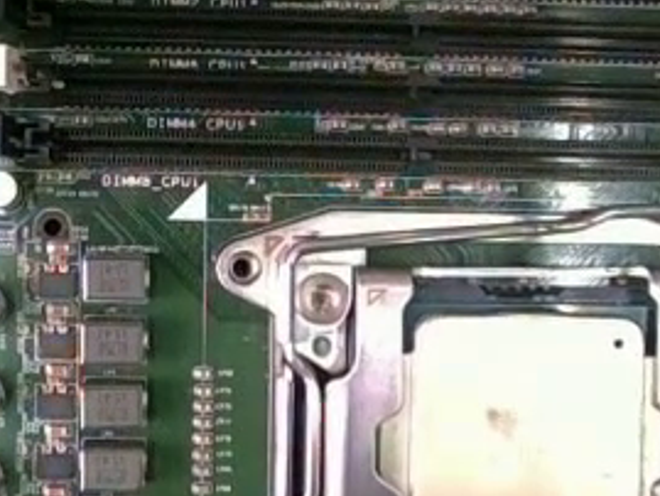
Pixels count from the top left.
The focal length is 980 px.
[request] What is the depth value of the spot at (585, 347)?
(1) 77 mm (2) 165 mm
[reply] (2)
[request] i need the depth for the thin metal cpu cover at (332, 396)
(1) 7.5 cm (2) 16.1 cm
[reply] (2)
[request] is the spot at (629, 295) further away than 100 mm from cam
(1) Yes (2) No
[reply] (1)
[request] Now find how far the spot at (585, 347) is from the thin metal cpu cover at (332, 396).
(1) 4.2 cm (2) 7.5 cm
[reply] (1)
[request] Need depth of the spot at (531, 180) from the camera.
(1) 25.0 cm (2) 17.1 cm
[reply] (2)
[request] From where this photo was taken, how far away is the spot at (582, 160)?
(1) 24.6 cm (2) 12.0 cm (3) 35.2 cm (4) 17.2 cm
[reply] (4)
